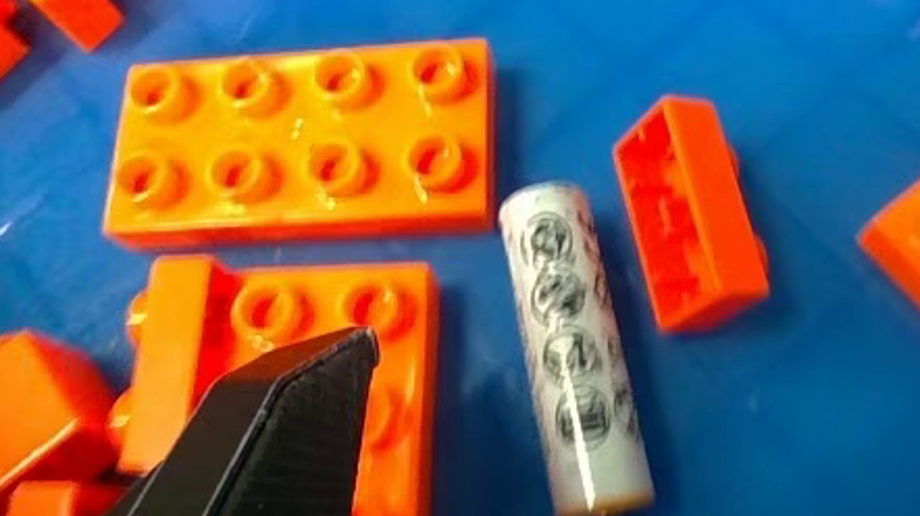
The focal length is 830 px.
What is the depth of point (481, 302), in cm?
12.7
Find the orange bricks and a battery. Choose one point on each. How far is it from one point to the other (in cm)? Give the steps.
Orange bricks: pixel (302, 140), depth ≈ 13.0 cm
Battery: pixel (573, 346), depth ≈ 11.4 cm
Difference across the image ≈ 5.3 cm
Depth difference = 13.0 - 11.4 = 1.6 cm
Distance = √(difference across the image² + depth difference²) = √(5.3² + 1.6²) = 5.5 cm
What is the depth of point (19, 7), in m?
0.151
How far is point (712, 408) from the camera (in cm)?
12.0
